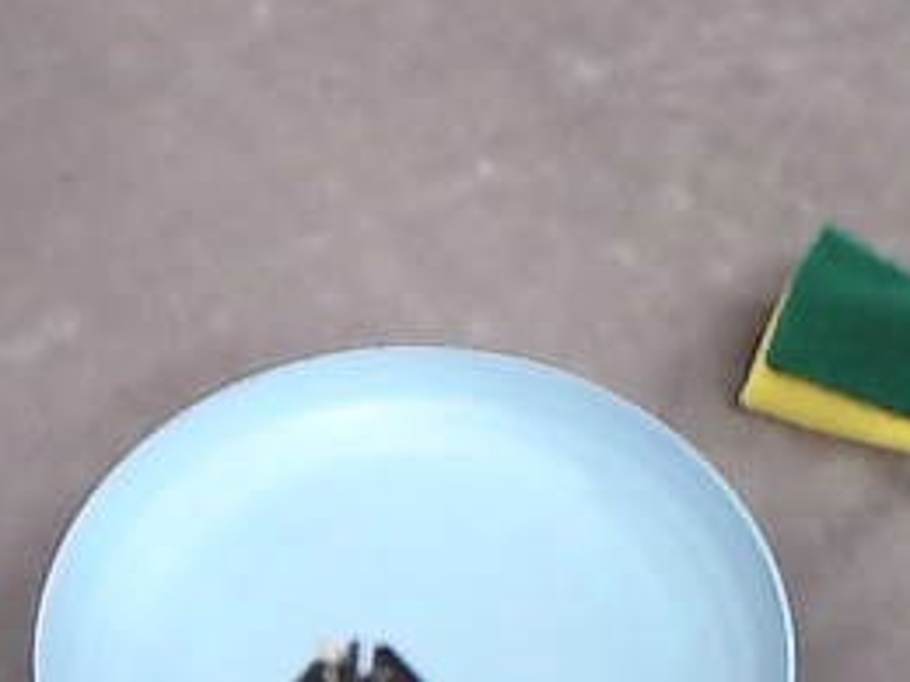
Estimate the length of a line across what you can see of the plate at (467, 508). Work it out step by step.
True span ≈ 20.3 cm
Opposite edges: (47, 583), (793, 641)
Apparent span = √((793 - 47)² + (641 - 583)²) = 748 px
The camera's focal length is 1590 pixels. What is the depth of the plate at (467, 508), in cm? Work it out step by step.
Distance = focal length × true span / apparent span = 1590 × 20.3 / 748 = 43.2 cm
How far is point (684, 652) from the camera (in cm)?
43.5
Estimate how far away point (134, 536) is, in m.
0.459
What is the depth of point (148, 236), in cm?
57.7
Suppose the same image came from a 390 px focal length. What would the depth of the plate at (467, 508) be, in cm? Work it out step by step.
Distance = focal length × true span / apparent span = 390 × 20.3 / 748 = 10.6 cm
